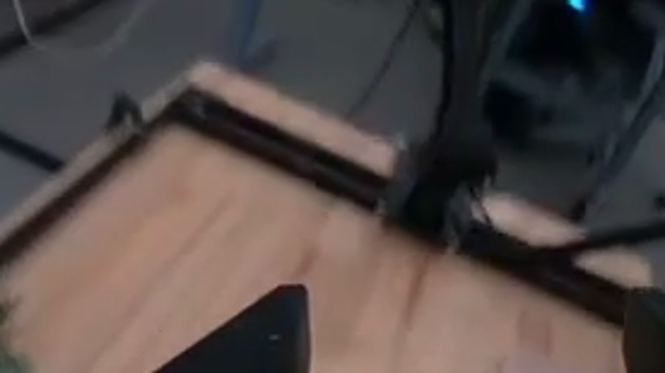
**Question:** Estimate how far the spot at (x=618, y=10) lies from the spot at (x=379, y=102) in the physical scene. Give it in meters. Answer in JSON.
**Answer:** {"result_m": 0.97}

**Question:** Checking: how far is the spot at (x=393, y=92) from the spot at (x=25, y=87)? Give it in meters. Answer in JSON.
**Answer:** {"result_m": 1.39}

**Question:** What is the depth value of the spot at (x=618, y=10)? Give it in meters. Answer in JSON.
**Answer:** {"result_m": 2.69}

**Question:** Camera-to-spot at (x=25, y=87) range? Give it in meters. Answer in JSON.
**Answer:** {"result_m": 2.48}

**Question:** Estimate depth: the spot at (x=507, y=328). Give it in meters. Answer in JSON.
**Answer:** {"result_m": 0.93}

**Question:** What depth would a depth sensor at the camera report for the spot at (x=393, y=92)? Give it in meters. Answer in JSON.
**Answer:** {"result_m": 3.19}

**Question:** The spot at (x=379, y=102) is how far from the camera? Give it in meters. Answer in JSON.
**Answer:** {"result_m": 3.12}

